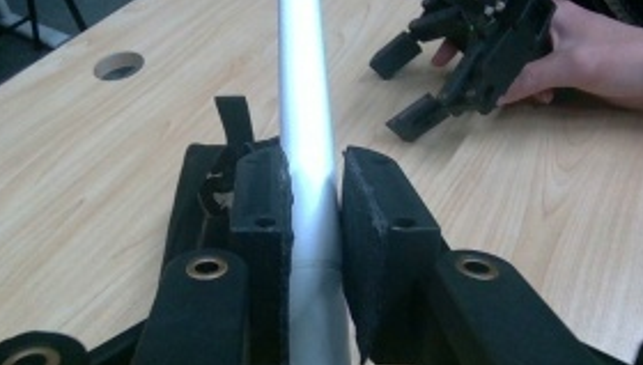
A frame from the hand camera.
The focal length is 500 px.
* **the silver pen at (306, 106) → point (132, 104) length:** 337 mm
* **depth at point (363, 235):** 88 mm
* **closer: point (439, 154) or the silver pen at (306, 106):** The silver pen at (306, 106)
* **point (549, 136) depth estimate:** 391 mm
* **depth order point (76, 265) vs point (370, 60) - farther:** Point (370, 60)
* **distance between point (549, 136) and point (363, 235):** 347 mm
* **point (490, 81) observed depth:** 336 mm
